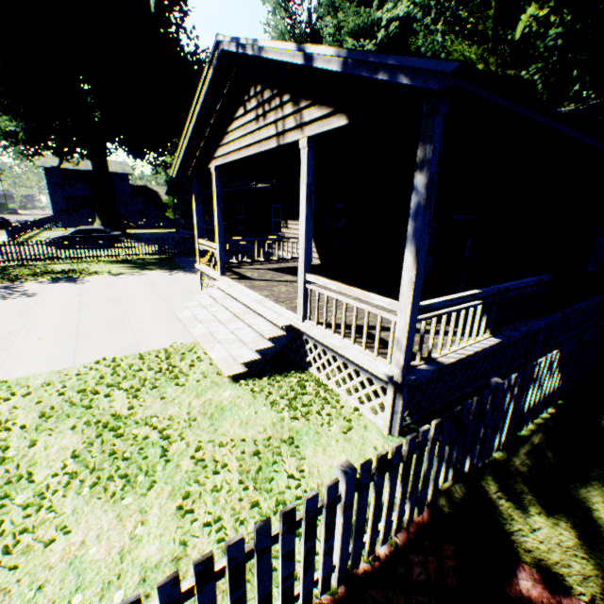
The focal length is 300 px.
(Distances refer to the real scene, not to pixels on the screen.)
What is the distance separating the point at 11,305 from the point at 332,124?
11.8 m

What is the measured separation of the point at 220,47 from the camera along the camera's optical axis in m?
6.46

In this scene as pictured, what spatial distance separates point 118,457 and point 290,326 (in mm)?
3659

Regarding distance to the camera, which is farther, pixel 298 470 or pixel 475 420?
pixel 298 470

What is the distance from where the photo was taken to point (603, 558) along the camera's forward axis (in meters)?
2.52

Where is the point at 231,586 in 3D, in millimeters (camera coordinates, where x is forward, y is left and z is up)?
(1959, 456, -1846)

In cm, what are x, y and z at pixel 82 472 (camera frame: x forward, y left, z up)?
(385, 279, -217)

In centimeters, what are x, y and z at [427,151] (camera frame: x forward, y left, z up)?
(345, -144, 172)

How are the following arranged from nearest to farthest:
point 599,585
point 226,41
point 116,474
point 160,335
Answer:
point 599,585 → point 116,474 → point 226,41 → point 160,335

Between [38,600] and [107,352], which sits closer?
[38,600]

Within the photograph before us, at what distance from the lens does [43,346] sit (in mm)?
7195

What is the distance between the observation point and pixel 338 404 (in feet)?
17.6

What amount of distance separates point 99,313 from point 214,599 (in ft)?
31.7

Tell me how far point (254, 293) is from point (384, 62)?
19.9 feet

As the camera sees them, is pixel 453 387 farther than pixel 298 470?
Yes

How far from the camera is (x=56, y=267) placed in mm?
16031

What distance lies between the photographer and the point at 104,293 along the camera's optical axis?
11742mm

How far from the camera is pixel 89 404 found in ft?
16.5

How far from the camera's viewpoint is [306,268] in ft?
19.5

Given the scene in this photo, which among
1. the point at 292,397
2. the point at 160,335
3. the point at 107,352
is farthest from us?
the point at 160,335

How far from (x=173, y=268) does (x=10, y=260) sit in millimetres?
8691

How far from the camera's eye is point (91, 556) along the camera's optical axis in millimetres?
2936

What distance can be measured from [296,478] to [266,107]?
22.0 feet
